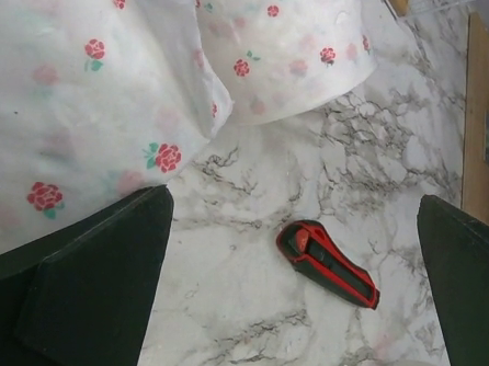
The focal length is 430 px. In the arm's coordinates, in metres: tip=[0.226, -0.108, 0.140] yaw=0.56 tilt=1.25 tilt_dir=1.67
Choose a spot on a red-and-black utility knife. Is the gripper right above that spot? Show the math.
Red-and-black utility knife: at (303, 240)
Spot straight below the gripper: (99, 208)
Offset right in the picture ~ 0.156 m
Offset up in the picture ~ -0.024 m
Picture right, in the arm's axes = (cos(yaw), sin(yaw)) = (cos(0.56), sin(0.56)) = (0.847, 0.531)
Picture up, in the arm's axes = (-sin(yaw), cos(yaw)) = (-0.531, 0.847)
Move = offset right * picture right + offset up * picture up = 0.156 * (0.847, 0.531) + (-0.024) * (-0.531, 0.847) = (0.145, 0.063) m
Target = tip + move = (0.226, -0.108) + (0.145, 0.063) = (0.371, -0.045) m
Length of the move = sqrt(0.145**2 + 0.063**2) = 0.158 m
Lined up (within 0.02 m)? 0.158 >= 0.02, so no
